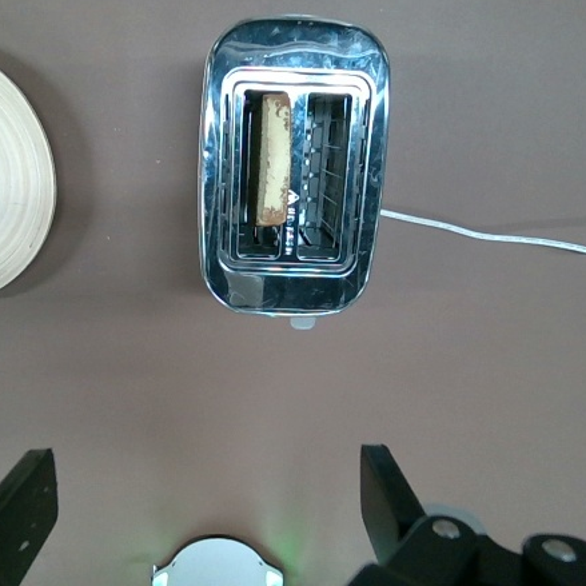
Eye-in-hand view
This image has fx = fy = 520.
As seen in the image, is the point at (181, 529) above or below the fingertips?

below

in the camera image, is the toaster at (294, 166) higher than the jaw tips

yes

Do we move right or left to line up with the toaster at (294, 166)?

right

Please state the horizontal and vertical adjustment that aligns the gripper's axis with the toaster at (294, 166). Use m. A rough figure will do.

right: 0.06, up: 0.11

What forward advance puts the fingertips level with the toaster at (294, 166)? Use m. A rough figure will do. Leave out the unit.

0.28

